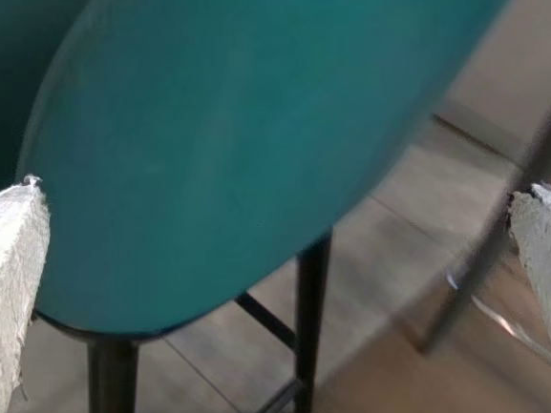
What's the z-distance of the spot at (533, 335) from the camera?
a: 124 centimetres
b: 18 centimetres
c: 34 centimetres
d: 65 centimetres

a: 124 centimetres

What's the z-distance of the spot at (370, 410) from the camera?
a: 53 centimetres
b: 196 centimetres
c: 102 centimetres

c: 102 centimetres

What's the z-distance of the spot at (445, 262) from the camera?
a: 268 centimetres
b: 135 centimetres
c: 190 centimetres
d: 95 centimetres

b: 135 centimetres

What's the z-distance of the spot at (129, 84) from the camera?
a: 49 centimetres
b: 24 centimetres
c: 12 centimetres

b: 24 centimetres

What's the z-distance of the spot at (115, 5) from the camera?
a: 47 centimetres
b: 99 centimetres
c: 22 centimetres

c: 22 centimetres

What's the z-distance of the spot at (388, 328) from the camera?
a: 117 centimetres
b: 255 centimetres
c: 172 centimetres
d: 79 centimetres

a: 117 centimetres

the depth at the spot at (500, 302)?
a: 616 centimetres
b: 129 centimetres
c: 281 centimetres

b: 129 centimetres

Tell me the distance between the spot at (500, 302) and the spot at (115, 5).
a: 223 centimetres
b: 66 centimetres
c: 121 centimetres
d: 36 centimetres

c: 121 centimetres

